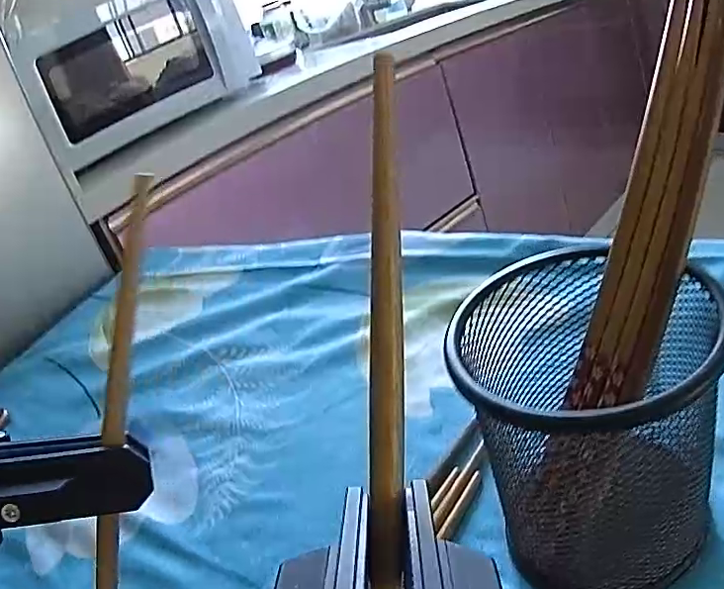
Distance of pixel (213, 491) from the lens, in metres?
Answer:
0.309 metres
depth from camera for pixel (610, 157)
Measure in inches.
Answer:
70.0 inches
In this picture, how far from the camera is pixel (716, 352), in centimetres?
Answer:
14.1 centimetres
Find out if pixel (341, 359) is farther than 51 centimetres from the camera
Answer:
No
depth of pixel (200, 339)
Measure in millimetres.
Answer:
461 millimetres
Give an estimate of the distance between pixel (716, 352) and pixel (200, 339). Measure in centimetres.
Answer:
38.9 centimetres
